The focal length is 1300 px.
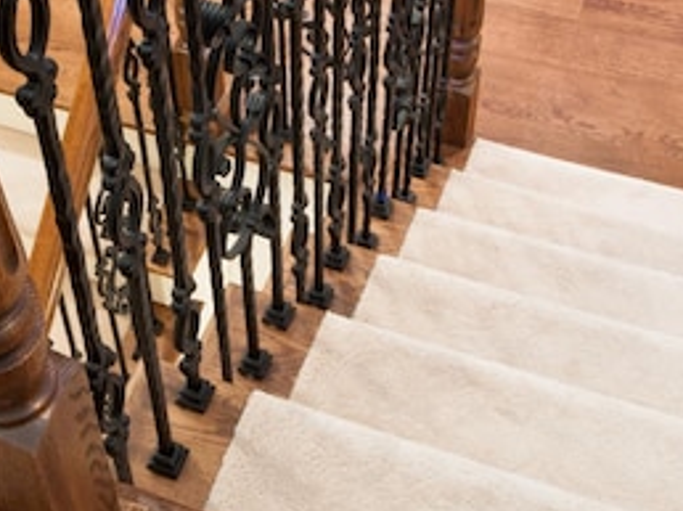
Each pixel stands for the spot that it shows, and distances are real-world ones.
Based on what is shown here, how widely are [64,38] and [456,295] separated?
1426 mm

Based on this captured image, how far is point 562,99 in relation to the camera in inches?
139

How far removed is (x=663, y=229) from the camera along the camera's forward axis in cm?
302

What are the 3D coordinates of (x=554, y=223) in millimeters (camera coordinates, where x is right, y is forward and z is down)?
(461, 2935, -72)

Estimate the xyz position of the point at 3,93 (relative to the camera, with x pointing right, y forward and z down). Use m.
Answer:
(-0.85, 3.19, -0.40)

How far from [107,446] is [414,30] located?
1284 mm

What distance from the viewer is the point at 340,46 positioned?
6.60ft

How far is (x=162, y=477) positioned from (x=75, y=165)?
2.48ft

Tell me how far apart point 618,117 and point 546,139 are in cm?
21

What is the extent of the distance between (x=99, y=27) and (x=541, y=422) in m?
1.12

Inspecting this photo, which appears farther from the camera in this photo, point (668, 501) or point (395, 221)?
point (395, 221)

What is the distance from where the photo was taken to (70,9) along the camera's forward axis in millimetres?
3338

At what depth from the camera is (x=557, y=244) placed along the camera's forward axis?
2.77m

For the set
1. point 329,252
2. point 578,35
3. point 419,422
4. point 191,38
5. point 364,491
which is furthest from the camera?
point 578,35

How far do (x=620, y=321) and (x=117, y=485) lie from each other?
4.46 ft

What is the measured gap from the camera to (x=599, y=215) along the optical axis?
2.96 meters

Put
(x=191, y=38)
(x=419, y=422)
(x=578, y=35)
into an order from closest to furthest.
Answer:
1. (x=191, y=38)
2. (x=419, y=422)
3. (x=578, y=35)

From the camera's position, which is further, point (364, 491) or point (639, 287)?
point (639, 287)

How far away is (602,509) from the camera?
170 cm

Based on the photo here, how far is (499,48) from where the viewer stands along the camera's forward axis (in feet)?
12.0

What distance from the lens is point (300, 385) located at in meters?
1.96

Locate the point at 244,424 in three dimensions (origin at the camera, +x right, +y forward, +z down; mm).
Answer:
(-125, 1681, 216)
